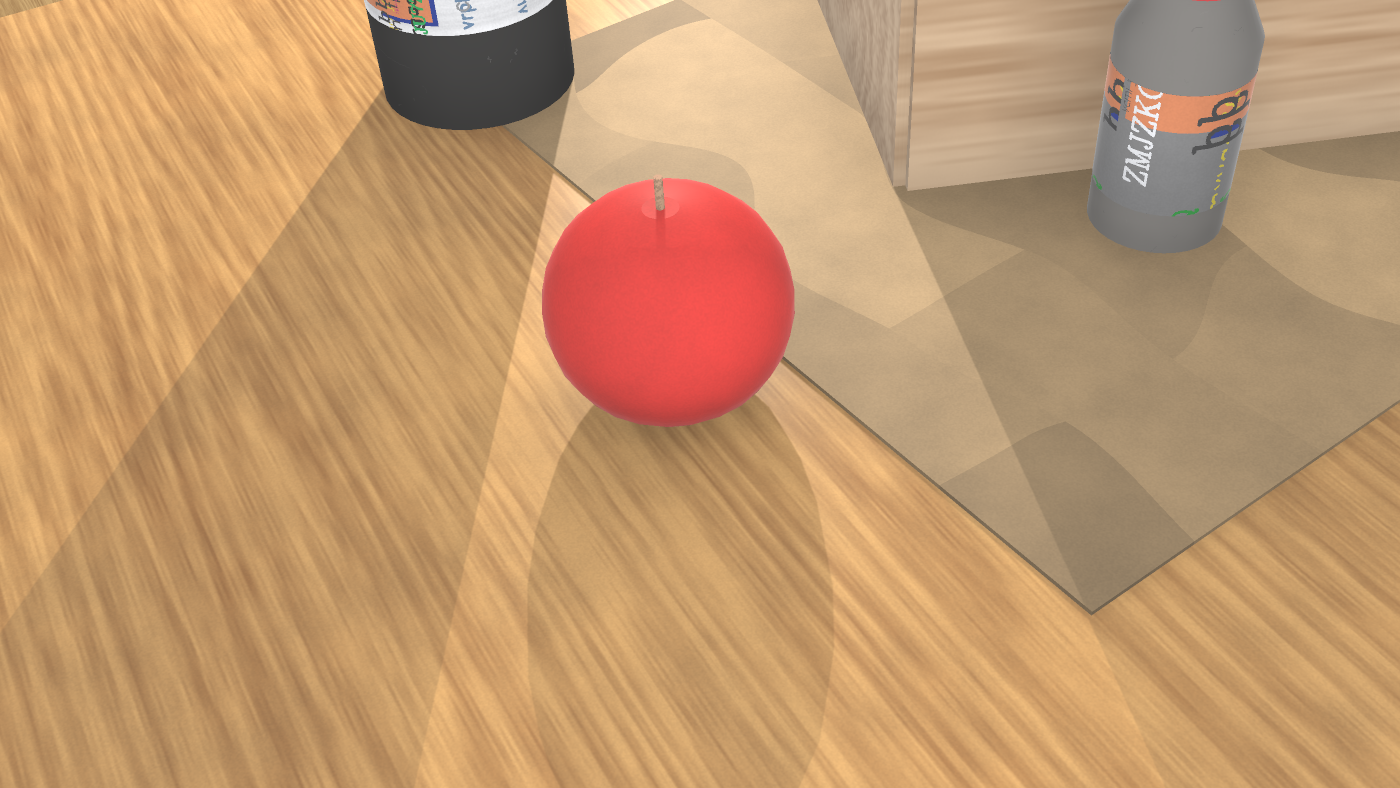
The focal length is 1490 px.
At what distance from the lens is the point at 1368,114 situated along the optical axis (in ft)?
1.733

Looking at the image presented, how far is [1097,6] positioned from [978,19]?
40mm

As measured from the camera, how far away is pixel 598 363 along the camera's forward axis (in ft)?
1.336

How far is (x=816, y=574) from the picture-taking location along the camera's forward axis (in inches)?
15.71

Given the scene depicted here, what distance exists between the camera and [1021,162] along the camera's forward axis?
52.2 centimetres

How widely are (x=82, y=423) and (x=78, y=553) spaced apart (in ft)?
0.183

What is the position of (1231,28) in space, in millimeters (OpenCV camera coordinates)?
(157, -108, 441)

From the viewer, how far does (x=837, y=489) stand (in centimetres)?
42.2

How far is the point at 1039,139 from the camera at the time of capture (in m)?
0.516

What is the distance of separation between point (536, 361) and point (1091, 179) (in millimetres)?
197

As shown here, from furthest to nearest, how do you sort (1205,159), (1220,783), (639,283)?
(1205,159), (639,283), (1220,783)

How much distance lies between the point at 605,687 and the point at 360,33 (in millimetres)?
361

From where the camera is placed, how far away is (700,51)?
1.973 ft

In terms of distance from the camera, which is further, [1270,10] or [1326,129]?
[1326,129]

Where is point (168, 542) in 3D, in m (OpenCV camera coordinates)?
(-0.150, 0.042, 0.420)

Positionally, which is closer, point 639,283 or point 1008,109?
point 639,283

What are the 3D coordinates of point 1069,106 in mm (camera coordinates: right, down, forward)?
(126, -98, 509)

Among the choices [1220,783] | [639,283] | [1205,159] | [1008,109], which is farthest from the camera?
[1008,109]

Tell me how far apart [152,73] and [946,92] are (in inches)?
13.03

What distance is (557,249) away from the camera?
1.379 ft

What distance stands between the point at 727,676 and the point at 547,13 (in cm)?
28.6

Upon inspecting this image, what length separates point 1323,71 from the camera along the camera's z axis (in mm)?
513

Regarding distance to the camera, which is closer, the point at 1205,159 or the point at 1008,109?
the point at 1205,159
